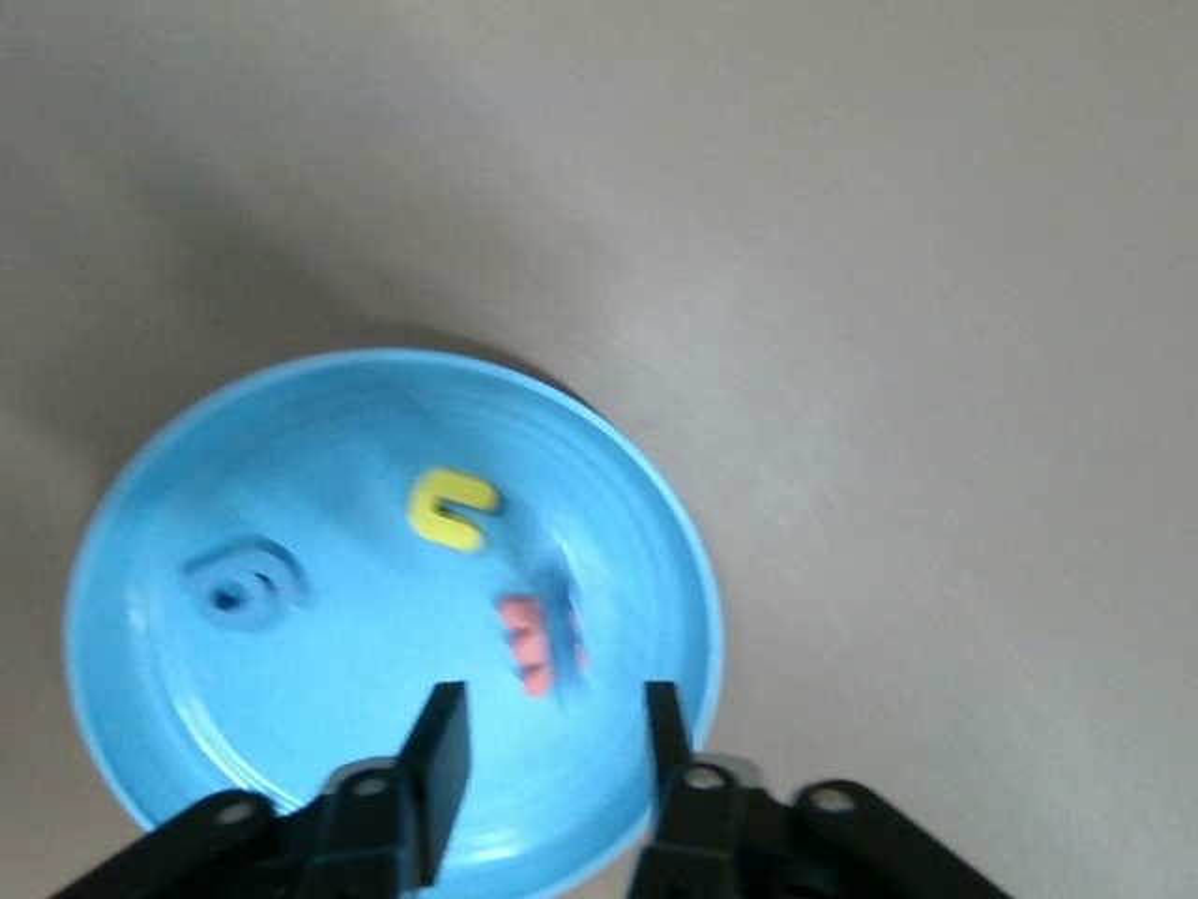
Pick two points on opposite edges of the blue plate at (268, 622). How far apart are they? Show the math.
Physical size ≈ 19.5 cm
Edges: (84, 537), (715, 691)
Size in pixels = √((715 - 84)² + (691 - 537)²) = 650 px
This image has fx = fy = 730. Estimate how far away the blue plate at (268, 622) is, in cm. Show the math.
Distance = focal length × physical size / size in pixels = 730 × 19.5 / 650 = 21.9 cm
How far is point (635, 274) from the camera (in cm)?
23.1
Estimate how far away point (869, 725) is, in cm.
27.7
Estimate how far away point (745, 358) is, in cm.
24.1
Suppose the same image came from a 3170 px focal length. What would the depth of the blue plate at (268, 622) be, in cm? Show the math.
Distance = focal length × physical size / size in pixels = 3170 × 19.5 / 650 = 95.1 cm
